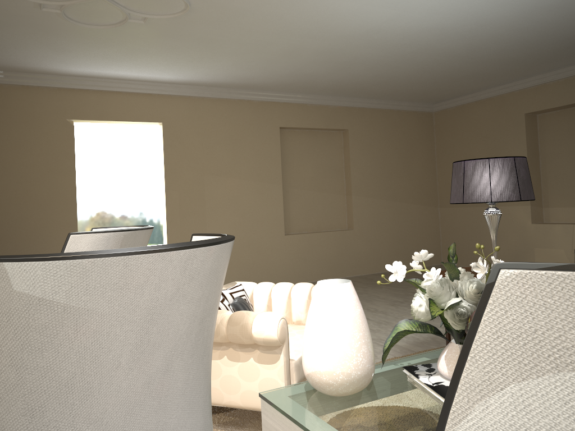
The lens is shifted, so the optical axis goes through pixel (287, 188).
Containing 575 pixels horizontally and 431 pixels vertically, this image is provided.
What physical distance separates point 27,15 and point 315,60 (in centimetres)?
251

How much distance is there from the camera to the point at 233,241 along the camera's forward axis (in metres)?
0.72

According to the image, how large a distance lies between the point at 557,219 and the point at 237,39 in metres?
4.36

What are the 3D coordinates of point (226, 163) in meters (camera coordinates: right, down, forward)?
(-0.71, -0.30, 5.77)

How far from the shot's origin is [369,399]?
231 inches

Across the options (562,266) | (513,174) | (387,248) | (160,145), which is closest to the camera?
(562,266)

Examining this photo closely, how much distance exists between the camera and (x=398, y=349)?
10.6 ft

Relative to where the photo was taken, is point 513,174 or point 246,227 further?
point 246,227

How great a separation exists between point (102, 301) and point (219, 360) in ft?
5.31

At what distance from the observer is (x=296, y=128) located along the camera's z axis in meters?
6.34

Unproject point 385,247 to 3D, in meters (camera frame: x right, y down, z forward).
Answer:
(1.34, 0.80, 6.79)

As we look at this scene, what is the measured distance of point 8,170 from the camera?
186 inches

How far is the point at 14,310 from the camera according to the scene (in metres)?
0.54

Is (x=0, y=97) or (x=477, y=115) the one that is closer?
(x=0, y=97)

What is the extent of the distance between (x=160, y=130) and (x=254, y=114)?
113 centimetres

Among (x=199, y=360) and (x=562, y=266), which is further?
(x=199, y=360)

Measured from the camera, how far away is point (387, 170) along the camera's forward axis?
22.6 ft

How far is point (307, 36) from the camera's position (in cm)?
414

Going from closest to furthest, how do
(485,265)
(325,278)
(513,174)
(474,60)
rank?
1. (485,265)
2. (513,174)
3. (474,60)
4. (325,278)

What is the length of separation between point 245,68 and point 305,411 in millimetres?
4414

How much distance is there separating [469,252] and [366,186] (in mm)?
1693

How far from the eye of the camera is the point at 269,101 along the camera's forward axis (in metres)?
6.05

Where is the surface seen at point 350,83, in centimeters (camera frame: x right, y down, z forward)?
(74, -124, 583)
